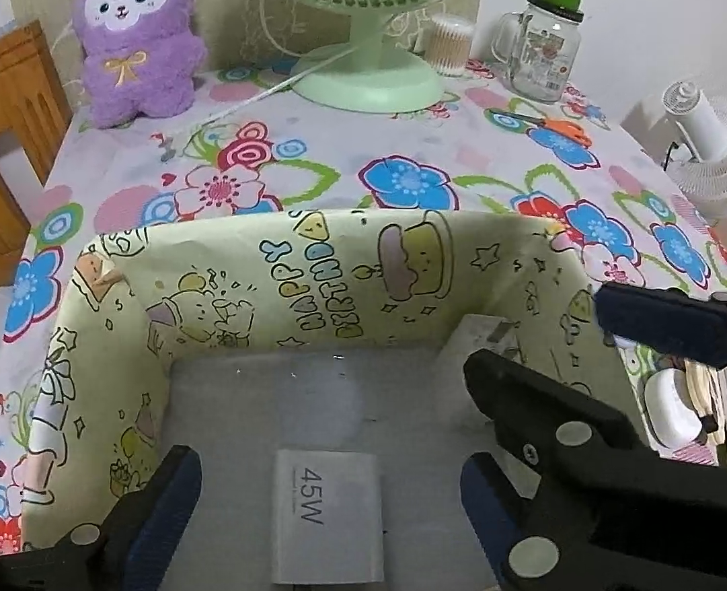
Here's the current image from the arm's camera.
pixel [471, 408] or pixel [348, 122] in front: pixel [471, 408]
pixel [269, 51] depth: 17.9 inches
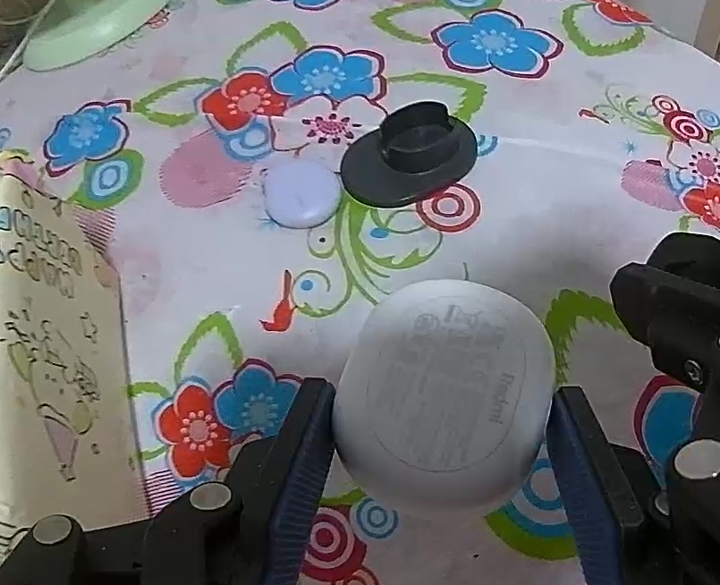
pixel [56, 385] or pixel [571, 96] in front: pixel [56, 385]
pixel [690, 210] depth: 9.2 inches
